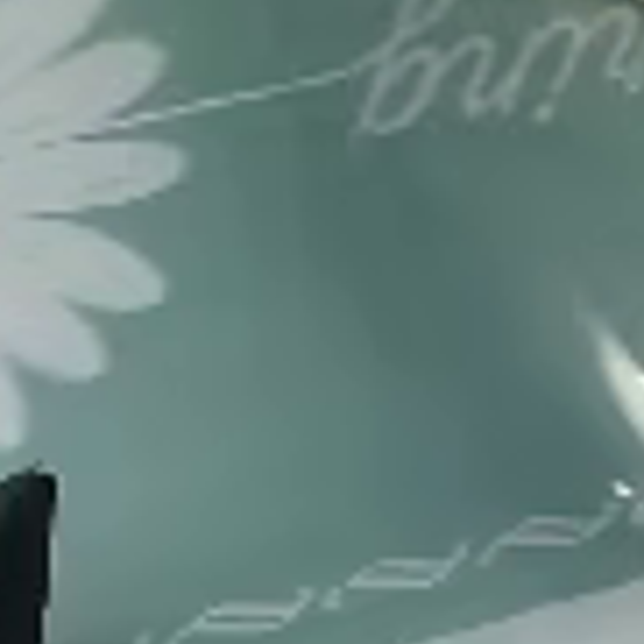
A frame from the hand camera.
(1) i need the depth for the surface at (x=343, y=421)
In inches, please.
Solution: 14.0
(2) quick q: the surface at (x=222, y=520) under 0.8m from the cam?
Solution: yes
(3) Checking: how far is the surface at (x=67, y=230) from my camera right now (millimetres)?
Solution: 327
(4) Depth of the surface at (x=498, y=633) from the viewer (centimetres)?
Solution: 38.4
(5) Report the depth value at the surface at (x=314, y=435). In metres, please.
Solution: 0.355
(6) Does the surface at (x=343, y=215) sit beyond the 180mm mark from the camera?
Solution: yes
